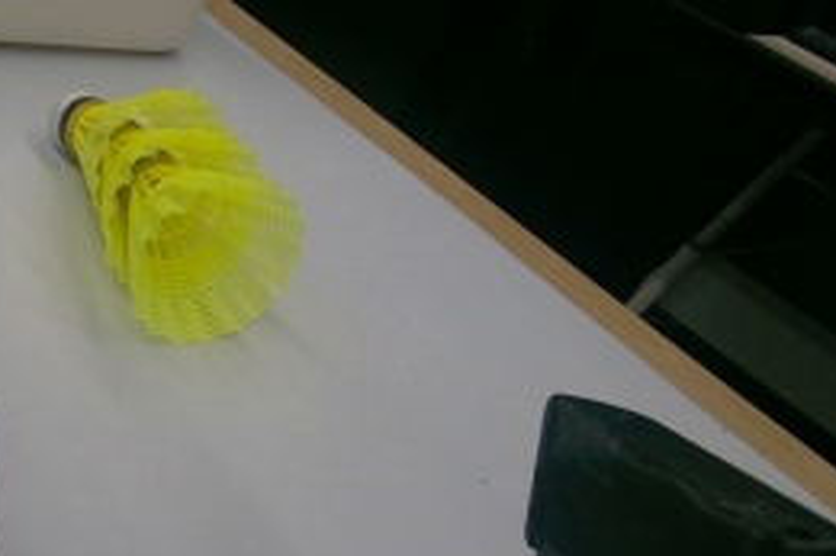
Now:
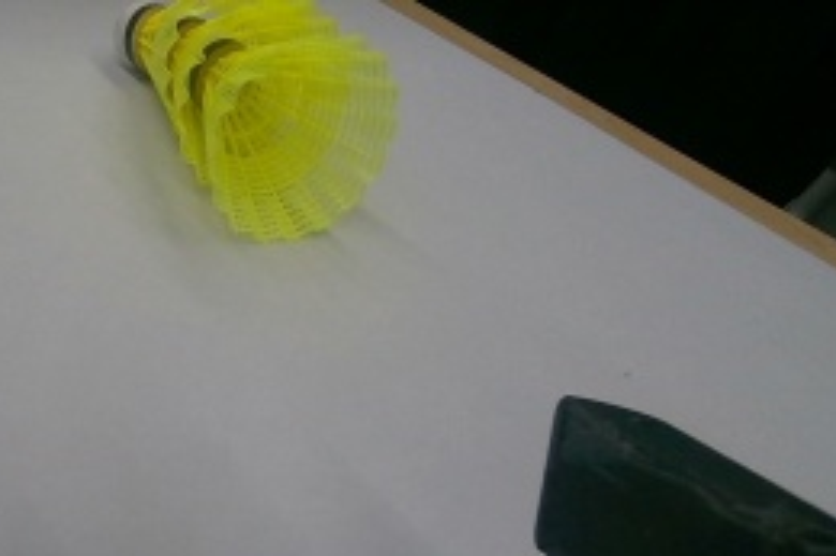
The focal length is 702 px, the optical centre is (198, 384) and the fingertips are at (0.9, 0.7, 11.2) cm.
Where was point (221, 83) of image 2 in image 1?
[147, 202]
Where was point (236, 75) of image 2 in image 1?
[161, 200]
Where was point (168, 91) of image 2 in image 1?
[98, 193]
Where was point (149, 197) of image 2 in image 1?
[73, 292]
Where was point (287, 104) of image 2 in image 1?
[206, 212]
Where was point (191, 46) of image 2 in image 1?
[122, 156]
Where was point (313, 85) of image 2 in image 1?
[230, 201]
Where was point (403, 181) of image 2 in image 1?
[308, 282]
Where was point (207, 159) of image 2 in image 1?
[129, 263]
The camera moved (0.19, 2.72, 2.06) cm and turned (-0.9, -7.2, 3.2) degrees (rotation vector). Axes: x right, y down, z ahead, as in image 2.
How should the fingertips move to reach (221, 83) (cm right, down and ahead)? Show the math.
In image 1: (147, 202)
Lens distortion: small
Without the rotation = (147, 202) rotated by (0.9, 7.2, -3.2) degrees = (225, 191)
Disparity in y = 191 - 83 = 108 px
Pixels from centre = 191 - 384 = -193 px
Depth = (focal length * move down - pixels from centre * move ahead) / disparity = (702 * 2.72 - (-193) * 2.06) / 108 = (1909.44 - (-397.58)) / 108 = 2307.02 / 108 = 21.4 cm
Right of the camera = (x - centre x) * depth / focal length = (221 - 198) * 21.4 / 702 = 0.7 cm
Down from the camera = (y - centre y) * depth / focal length = (83 - 384) * 21.4 / 702 = -9.2 cm
From the fingertips = (right, down, depth) - fingertips = (0.7, -9.2, 21.4) - (0.9, 0.7, 11.2) = (-0.2, -9.9, 10.2) cm
Would the fingertips close on that exact spot? no
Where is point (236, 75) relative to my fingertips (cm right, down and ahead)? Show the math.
In image 1: (161, 200)
Lens distortion: small
Without the rotation = (161, 200) rotated by (0.9, 7.2, -3.2) degrees = (239, 188)
Disparity in y = 188 - 75 = 113 px
Pixels from centre = 188 - 384 = -196 px
Depth = (focal length * move down - pixels from centre * move ahead) / disparity = (702 * 2.72 - (-196) * 2.06) / 113 = (1909.44 - (-403.76)) / 113 = 2313.2 / 113 = 20.5 cm
Right of the camera = (x - centre x) * depth / focal length = (236 - 198) * 20.5 / 702 = 1.1 cm
Down from the camera = (y - centre y) * depth / focal length = (75 - 384) * 20.5 / 702 = -9.0 cm
From the fingertips = (right, down, depth) - fingertips = (1.1, -9.0, 20.5) - (0.9, 0.7, 11.2) = (0.2, -9.7, 9.3) cm
Would the fingertips close on that exact spot? no
